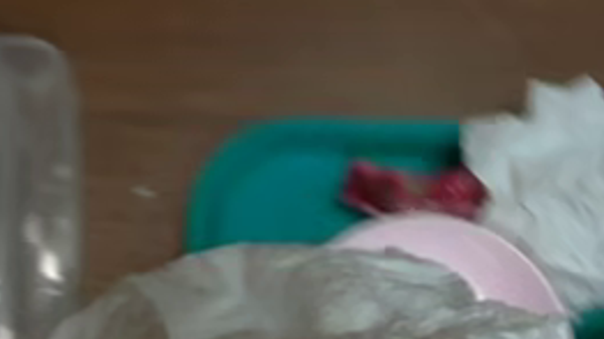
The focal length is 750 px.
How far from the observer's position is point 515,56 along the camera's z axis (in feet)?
1.257

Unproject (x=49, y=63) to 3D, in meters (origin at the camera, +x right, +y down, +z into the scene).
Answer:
(-0.122, -0.051, 0.359)

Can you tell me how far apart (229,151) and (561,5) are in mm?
181

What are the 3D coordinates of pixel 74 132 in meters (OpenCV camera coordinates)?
(-0.110, -0.018, 0.357)

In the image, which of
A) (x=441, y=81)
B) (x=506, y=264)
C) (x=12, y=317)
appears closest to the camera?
(x=506, y=264)

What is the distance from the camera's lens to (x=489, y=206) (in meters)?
0.313

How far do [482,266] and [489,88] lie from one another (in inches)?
4.07

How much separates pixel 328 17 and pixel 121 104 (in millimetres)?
111

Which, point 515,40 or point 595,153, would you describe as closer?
point 595,153

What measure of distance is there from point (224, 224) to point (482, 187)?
0.117m

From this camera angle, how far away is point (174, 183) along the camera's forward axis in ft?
1.175

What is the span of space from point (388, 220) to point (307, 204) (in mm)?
56

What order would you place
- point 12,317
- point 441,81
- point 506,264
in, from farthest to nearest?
1. point 441,81
2. point 12,317
3. point 506,264

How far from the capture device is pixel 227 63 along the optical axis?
1.222ft

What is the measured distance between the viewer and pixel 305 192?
1.174ft

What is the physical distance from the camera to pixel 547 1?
15.36 inches

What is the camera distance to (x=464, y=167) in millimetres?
360

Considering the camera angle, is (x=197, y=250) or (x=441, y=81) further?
(x=441, y=81)

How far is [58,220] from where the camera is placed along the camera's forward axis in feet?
1.134

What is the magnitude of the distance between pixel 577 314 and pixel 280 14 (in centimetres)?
19.8

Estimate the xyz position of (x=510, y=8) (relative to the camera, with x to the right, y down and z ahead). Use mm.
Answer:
(102, -78, 388)

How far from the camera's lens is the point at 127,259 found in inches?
13.73

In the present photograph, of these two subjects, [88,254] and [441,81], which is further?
[441,81]
